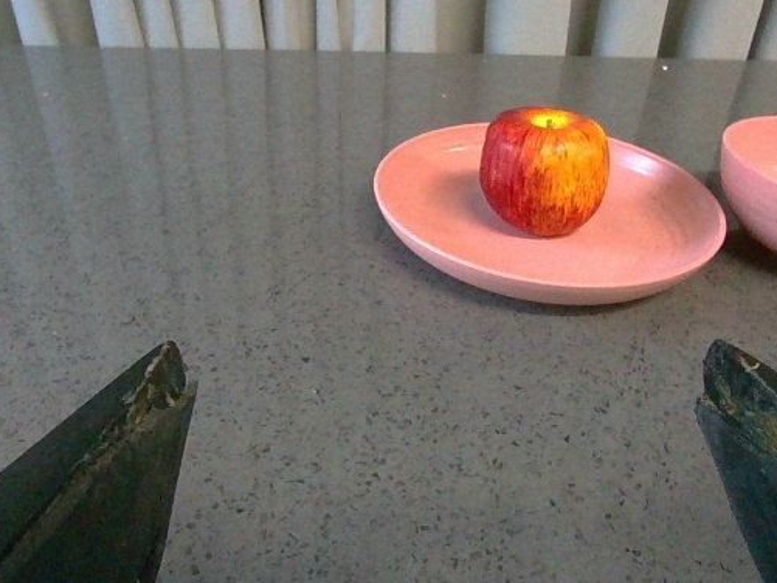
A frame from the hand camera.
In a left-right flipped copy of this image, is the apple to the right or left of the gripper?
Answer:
left
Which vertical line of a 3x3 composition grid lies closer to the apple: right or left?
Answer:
right
